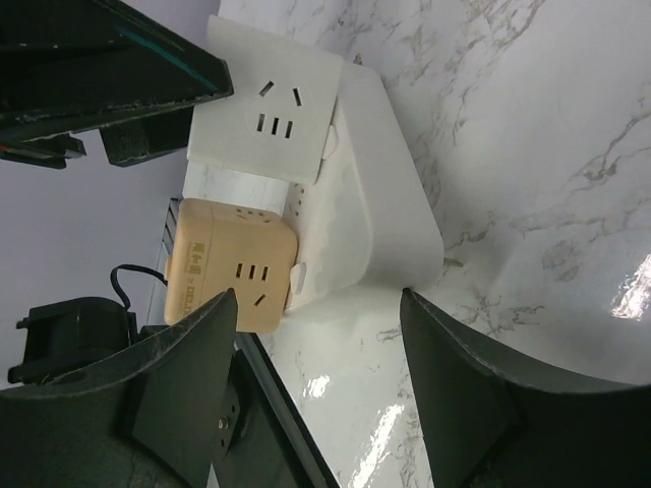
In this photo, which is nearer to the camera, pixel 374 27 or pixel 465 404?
pixel 465 404

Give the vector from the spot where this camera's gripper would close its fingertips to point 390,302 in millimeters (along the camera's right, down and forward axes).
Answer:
(29, 3, 16)

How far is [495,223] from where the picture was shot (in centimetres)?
15.2

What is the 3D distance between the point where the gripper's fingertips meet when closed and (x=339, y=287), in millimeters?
12

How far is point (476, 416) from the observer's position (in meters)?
0.078

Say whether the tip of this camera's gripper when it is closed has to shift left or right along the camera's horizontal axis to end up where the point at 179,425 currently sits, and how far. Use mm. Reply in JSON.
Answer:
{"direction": "left", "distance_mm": 31}

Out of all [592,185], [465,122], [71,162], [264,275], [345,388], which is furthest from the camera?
[71,162]

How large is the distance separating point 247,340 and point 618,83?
302 millimetres

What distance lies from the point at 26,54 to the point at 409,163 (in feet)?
0.466

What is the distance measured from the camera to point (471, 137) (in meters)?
0.164

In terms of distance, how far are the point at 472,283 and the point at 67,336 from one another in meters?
0.309

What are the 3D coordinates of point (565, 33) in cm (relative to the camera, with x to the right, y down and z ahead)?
(8.3, -7.3, 13.5)

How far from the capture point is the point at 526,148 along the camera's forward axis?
5.67 inches

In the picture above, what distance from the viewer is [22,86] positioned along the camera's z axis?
0.438 feet

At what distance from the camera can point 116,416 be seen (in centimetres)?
6.3

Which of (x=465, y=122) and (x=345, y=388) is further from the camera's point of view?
(x=345, y=388)

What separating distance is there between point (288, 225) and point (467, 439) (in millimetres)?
147

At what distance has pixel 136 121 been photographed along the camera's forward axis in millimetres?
218

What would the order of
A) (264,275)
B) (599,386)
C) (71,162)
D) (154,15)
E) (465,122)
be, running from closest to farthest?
(599,386) < (465,122) < (264,275) < (154,15) < (71,162)

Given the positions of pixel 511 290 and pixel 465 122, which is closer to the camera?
pixel 511 290

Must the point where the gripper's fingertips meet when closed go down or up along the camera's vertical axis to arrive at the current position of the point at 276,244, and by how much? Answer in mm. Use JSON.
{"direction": "up", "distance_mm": 21}

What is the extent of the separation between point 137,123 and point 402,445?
0.705 ft

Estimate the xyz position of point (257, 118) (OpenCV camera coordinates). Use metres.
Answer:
(-0.027, -0.053, 0.165)

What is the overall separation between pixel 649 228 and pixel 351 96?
0.404 ft

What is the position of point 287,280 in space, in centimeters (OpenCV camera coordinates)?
(-1.8, 1.8, 20.3)

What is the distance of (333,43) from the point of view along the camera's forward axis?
0.260 metres

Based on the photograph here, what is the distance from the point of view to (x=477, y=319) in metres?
0.156
